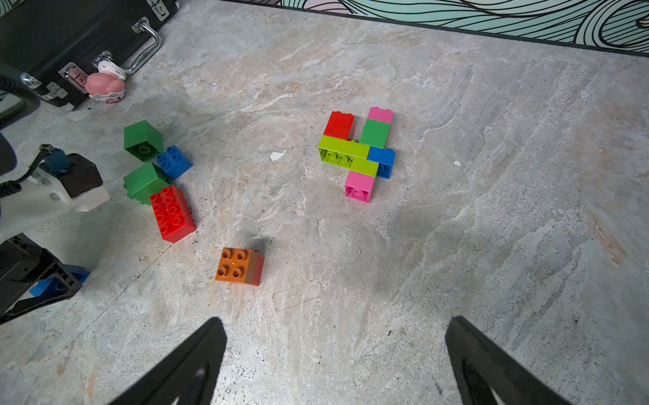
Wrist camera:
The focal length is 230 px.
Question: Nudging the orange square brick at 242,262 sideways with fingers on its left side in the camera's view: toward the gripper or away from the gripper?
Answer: Toward the gripper

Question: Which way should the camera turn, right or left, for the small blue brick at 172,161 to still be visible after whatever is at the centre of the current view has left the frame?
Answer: Left

